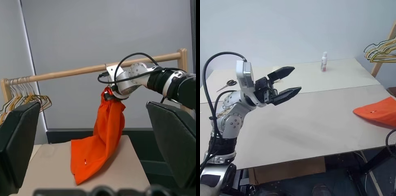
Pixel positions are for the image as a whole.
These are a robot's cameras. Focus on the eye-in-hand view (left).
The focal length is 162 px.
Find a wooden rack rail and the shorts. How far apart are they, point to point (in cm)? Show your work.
Wooden rack rail: at (70, 74), depth: about 70.2 cm
Shorts: at (101, 143), depth: about 64.8 cm
Difference across the image: about 31.4 cm
Depth difference = 70.2 - 64.8 = 5.4 cm
Distance = sqrt(difference across the image^2 + depth difference^2) = sqrt(31.4^2 + 5.4^2) = 31.9 cm
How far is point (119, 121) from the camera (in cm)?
53.8
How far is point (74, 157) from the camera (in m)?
0.61
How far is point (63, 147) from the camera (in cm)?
71.7
